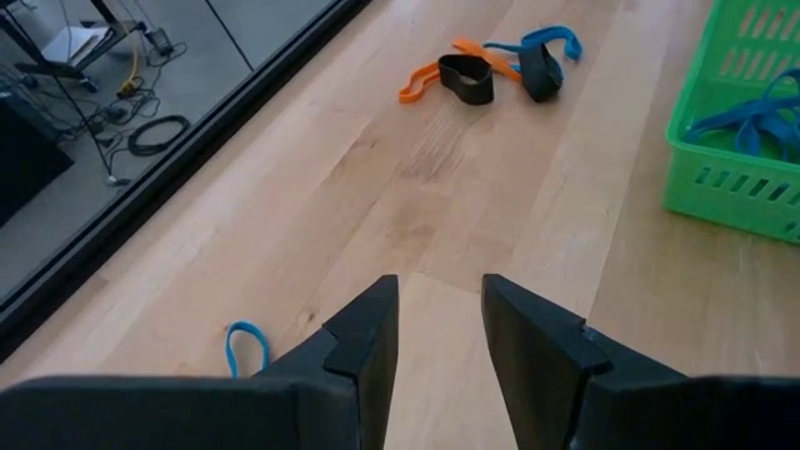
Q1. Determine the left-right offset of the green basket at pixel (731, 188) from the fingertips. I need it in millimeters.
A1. Right by 141 mm

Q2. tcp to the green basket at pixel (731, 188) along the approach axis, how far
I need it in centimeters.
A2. ~8.4 cm

